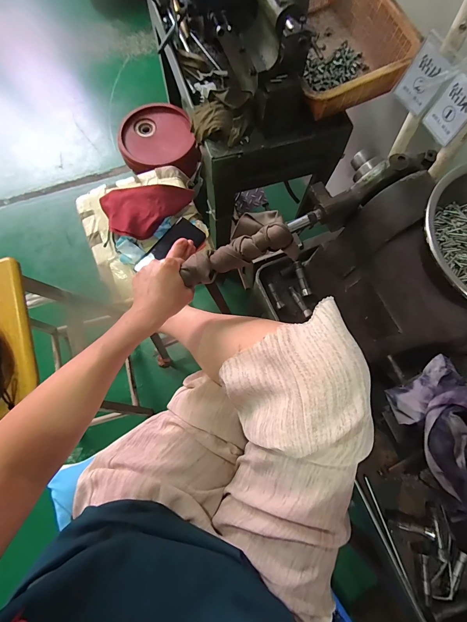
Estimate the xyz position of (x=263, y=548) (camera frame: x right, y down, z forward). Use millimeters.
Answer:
(34, 272, 339)

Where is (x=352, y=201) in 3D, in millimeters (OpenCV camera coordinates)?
(169, -156, 421)

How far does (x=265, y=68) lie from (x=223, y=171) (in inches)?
8.61

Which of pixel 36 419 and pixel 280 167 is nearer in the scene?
pixel 36 419

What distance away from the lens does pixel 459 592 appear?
484 millimetres

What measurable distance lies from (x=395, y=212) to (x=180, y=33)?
0.856 meters

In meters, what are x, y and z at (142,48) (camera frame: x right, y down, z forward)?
(-0.534, -1.545, 1.742)

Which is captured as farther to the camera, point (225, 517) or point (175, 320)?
point (175, 320)

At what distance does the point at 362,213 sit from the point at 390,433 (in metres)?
0.305

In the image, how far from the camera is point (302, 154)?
2.515 feet

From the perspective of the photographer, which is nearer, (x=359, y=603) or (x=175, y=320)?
(x=175, y=320)

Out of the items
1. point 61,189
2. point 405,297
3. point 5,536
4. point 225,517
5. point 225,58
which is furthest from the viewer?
point 61,189

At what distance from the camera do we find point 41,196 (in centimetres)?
147.6

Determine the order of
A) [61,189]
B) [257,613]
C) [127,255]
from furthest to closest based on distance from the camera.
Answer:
1. [61,189]
2. [127,255]
3. [257,613]

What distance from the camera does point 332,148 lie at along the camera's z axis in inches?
30.36

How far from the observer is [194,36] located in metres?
0.831

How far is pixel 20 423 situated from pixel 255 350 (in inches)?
9.85

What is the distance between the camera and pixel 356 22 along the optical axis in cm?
78.2

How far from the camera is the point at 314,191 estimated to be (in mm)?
474

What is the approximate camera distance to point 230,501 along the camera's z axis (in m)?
0.384

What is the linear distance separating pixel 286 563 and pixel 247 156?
0.768 meters

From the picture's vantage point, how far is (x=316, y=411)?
0.968 ft

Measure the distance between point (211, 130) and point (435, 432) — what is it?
0.715m
